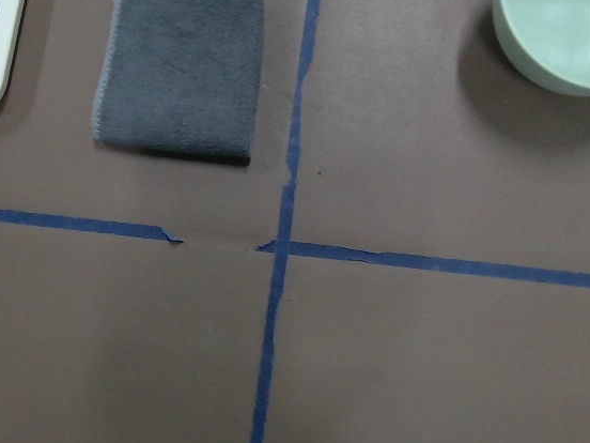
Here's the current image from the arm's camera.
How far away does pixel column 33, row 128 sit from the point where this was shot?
It's roughly 37.2 cm from the lens.
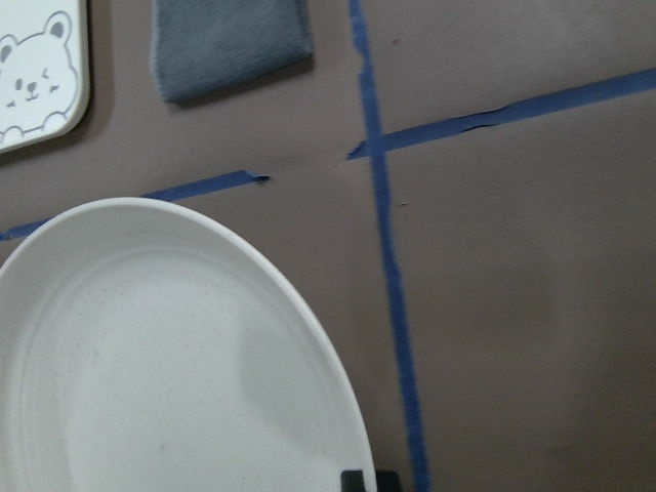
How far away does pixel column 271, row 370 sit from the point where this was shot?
It's roughly 19.9 cm from the lens.
